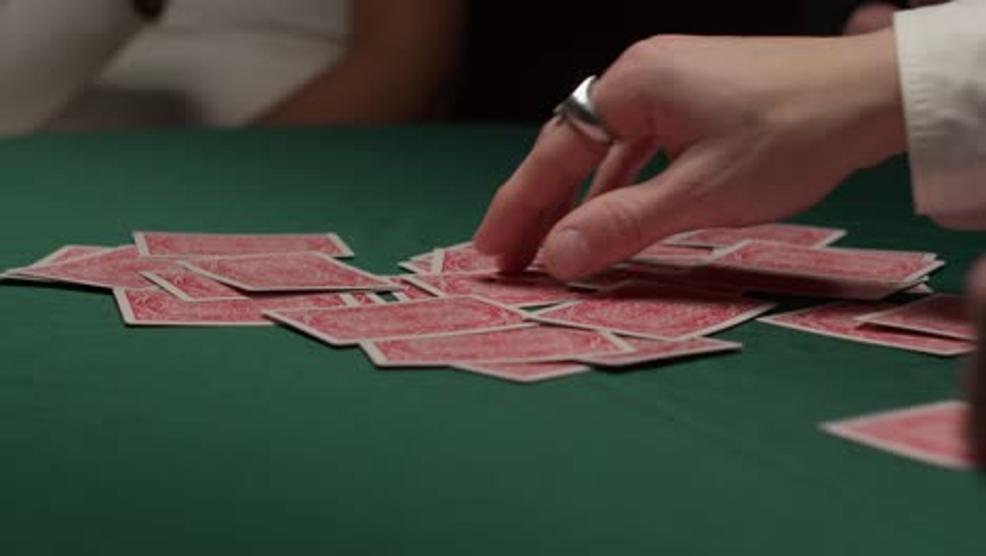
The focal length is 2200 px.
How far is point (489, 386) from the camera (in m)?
0.680
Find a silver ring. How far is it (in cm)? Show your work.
Location: (584, 112)
Edge pixels: (572, 93), (607, 144)
Apparent size = sqrt((607 - 572)**2 + (144 - 93)**2) = 62 px
Actual size ~ 2.3 cm
Depth = focal length * actual size / apparent size = 2200 * 2.3 / 62 = 81.6 cm
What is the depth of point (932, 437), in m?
0.632
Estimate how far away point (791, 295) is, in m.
0.809
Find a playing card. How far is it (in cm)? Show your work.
Location: (496, 346)
Edge pixels: (367, 352), (624, 342)
Apparent size = sqrt((624 - 367)**2 + (352 - 342)**2) = 257 px
Actual size ~ 8.4 cm
Depth = focal length * actual size / apparent size = 2200 * 8.4 / 257 = 71.9 cm
